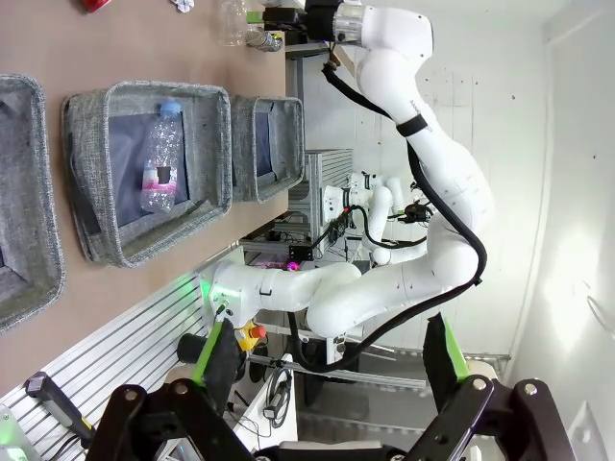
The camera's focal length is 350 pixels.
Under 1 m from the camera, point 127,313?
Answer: yes
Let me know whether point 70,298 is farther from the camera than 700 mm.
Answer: no
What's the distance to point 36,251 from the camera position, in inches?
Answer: 11.6 in
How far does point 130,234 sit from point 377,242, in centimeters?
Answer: 151.6 cm
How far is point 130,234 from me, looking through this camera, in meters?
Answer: 0.462 m
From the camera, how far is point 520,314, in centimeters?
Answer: 338.5 cm
